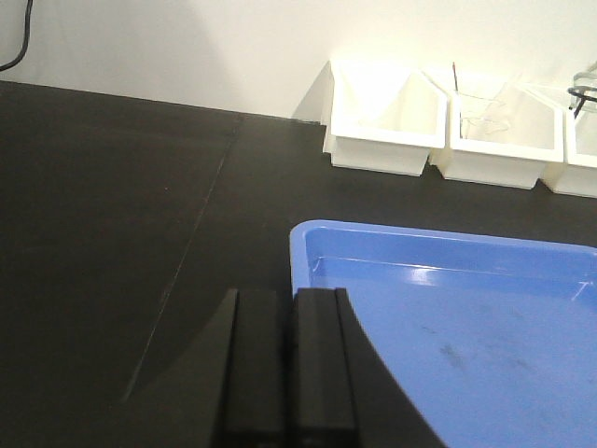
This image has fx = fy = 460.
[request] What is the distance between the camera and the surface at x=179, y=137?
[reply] 27.3 inches
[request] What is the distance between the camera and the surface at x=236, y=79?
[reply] 32.0 inches
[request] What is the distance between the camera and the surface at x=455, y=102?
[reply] 25.0 inches
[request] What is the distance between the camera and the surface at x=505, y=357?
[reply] 14.4 inches
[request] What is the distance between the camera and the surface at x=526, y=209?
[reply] 23.7 inches
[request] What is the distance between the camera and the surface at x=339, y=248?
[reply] 17.7 inches
